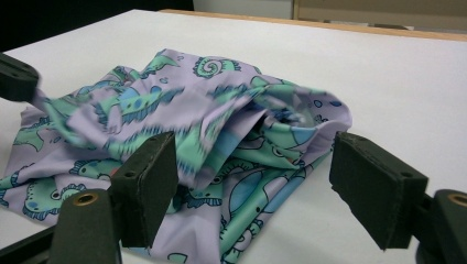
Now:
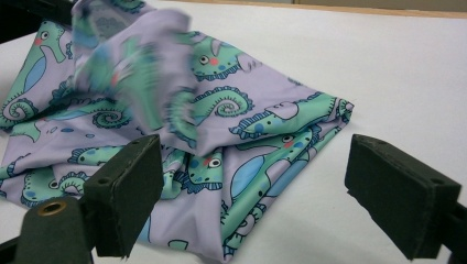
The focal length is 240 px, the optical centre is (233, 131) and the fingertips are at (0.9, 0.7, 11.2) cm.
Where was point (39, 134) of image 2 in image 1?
[42, 144]
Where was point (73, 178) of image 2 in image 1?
[74, 190]
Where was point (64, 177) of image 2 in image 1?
[64, 189]
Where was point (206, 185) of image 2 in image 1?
[207, 200]
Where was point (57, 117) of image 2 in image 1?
[60, 126]
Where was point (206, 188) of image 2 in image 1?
[206, 204]
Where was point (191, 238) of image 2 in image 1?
[190, 251]
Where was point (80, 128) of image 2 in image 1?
[83, 139]
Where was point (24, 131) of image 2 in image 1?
[27, 140]
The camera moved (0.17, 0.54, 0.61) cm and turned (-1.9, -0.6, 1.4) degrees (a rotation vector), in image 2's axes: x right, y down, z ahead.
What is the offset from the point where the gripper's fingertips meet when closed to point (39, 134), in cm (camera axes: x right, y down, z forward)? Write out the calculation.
Match in image 1: (42, 144)
Lens distortion: small
With the camera's turn undone = (42, 144) rotated by (1.9, 0.6, -1.4) degrees = (47, 141)
Shift in x = 47 - 39 = 8 px, too small to triangulate
Depth ≈ 19.7 cm
Right of the camera ≈ -16.1 cm
Down from the camera ≈ 0.3 cm
Offset = (right, down, depth) - fingertips = (-16.1, 0.3, 19.7) - (0.9, 0.7, 11.2) = (-17.0, -0.4, 8.5) cm
Between the fingers? no
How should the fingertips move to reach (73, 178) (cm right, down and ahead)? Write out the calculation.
Match in image 1: (74, 190)
Lens distortion: small
With the camera's turn undone = (74, 190) rotated by (1.9, 0.6, -1.4) degrees = (80, 185)
Shift in x = 80 - 73 = 7 px, too small to triangulate
Depth ≈ 15.7 cm
Right of the camera = (x - centre x) × depth / focal length = (73 - 233) × 15.7 / 240 = -10.5 cm
Down from the camera = (y - centre y) × depth / focal length = (178 - 131) × 15.7 / 240 = 3.1 cm
Offset = (right, down, depth) - fingertips = (-10.5, 3.1, 15.7) - (0.9, 0.7, 11.2) = (-11.4, 2.4, 4.5) cm
Between the fingers? no
